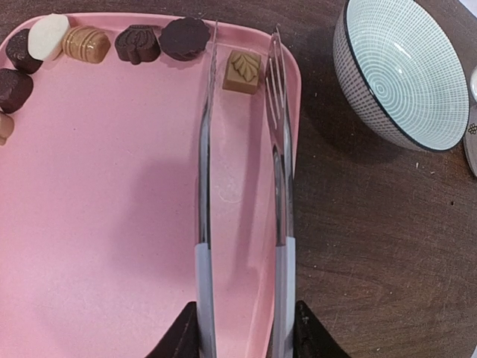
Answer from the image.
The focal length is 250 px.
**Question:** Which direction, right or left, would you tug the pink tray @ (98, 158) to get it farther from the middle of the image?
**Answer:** left

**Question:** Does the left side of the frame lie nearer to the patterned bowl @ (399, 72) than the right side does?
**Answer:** no

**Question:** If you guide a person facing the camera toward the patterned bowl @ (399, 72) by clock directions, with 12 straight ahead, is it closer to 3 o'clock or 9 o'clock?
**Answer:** 9 o'clock

